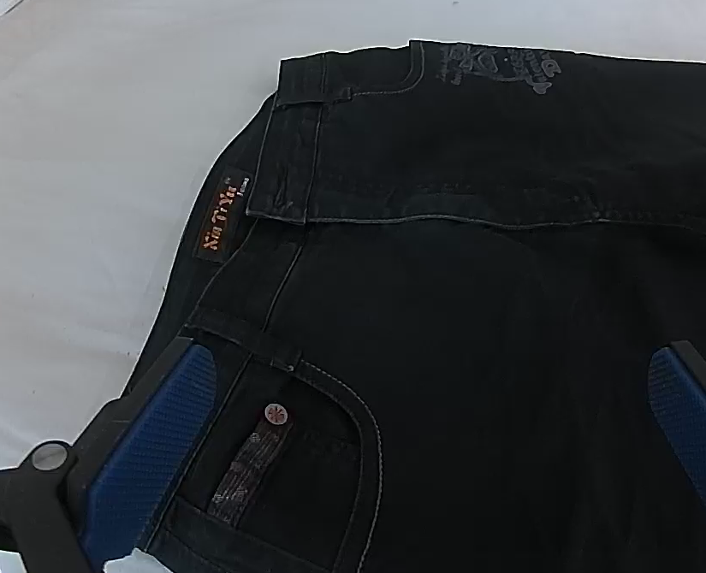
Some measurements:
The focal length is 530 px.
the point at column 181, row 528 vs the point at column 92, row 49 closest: The point at column 181, row 528
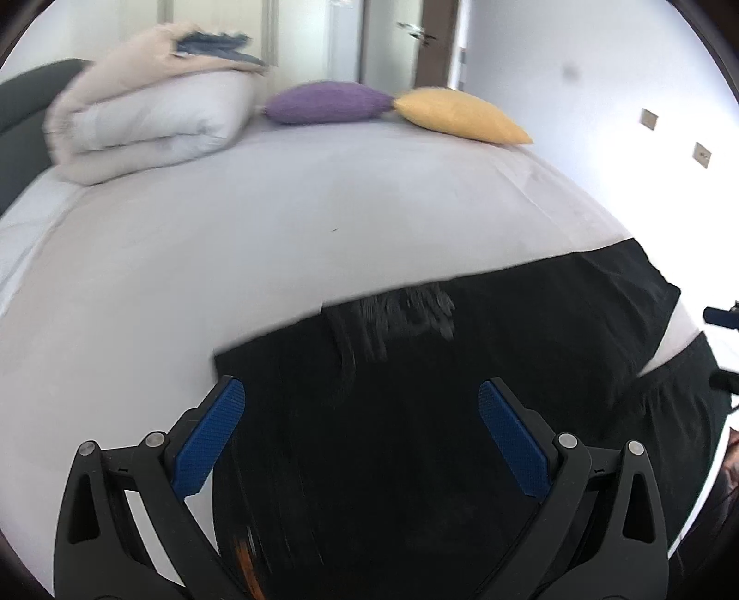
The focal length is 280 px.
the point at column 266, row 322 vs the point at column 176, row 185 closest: The point at column 266, row 322
